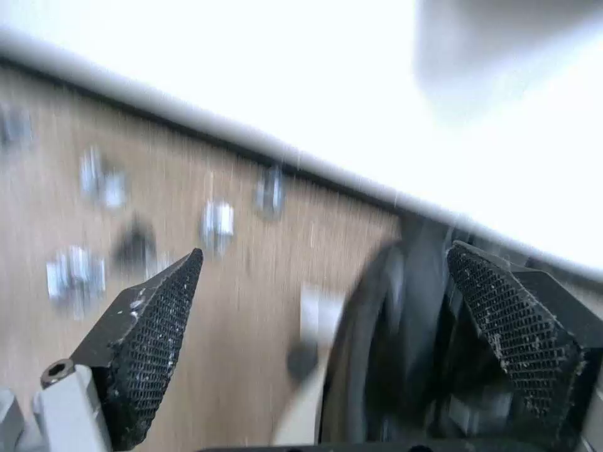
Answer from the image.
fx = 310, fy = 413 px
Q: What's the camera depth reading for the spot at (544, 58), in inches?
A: 12.2 inches.
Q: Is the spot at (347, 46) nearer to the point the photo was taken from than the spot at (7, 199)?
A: Yep.
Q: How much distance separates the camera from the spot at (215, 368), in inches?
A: 14.9 inches.
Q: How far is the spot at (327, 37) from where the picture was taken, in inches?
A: 11.3 inches.
